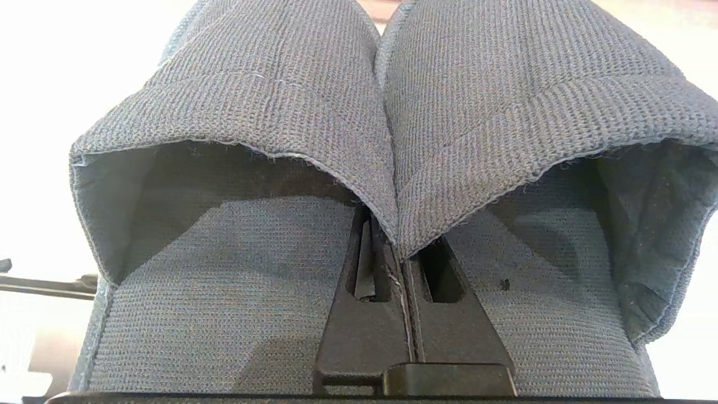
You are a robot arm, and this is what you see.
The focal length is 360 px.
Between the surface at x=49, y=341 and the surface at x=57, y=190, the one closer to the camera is the surface at x=49, y=341.
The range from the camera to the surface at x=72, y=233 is 59.5 cm.
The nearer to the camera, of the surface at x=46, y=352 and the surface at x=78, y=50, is the surface at x=46, y=352.
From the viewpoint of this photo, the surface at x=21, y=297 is 34.6 cm away.
